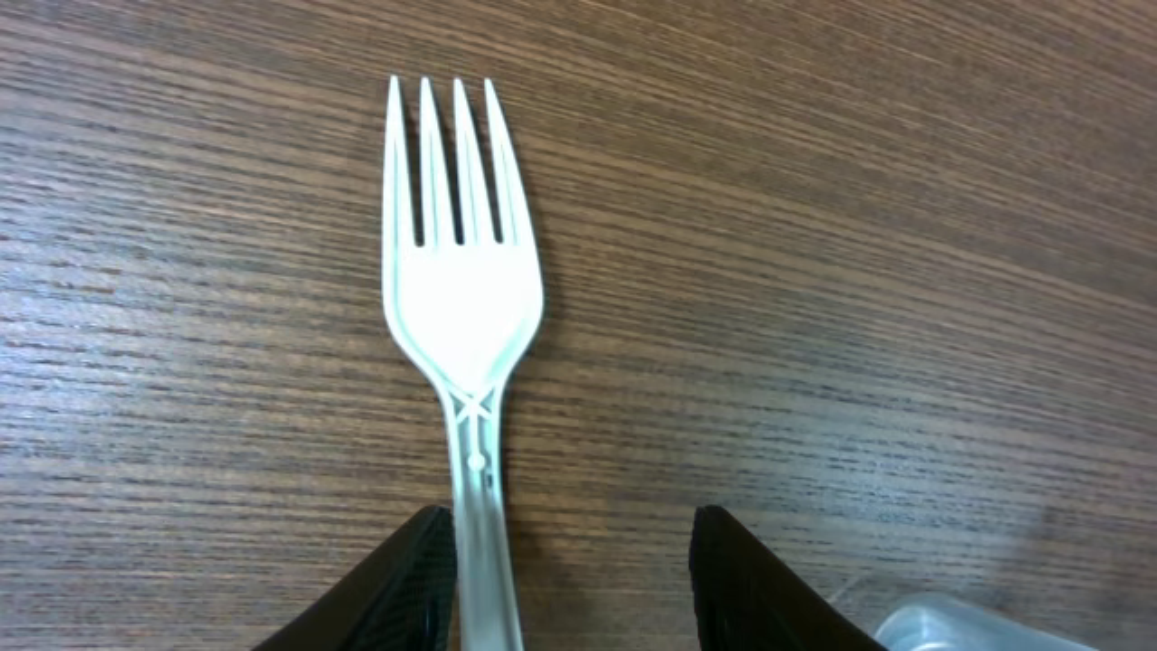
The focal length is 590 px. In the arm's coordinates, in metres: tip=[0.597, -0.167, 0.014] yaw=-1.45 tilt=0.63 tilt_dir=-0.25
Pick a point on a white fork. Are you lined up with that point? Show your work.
White fork: pixel (460, 288)
Where the gripper would land if lowered straight down: (548, 512)
Offset right in the image: about -0.019 m
Offset up in the image: about 0.042 m
Image right, in the arm's axes = (cos(yaw), sin(yaw)) = (cos(-1.45), sin(-1.45)) = (0.121, -0.993)
Image up, in the arm's axes = (-sin(yaw), cos(yaw)) = (0.993, 0.121)
Move = offset right * image right + offset up * image up = -0.019 * (0.121, -0.993) + 0.042 * (0.993, 0.121) = (0.039, 0.024) m
New position = tip + move = (0.597, -0.167) + (0.039, 0.024) = (0.636, -0.143) m
Distance to move = sqrt(0.039^2 + 0.024^2) = 0.046 m
Lined up (within 0.02 m)? 0.046 >= 0.02, so no
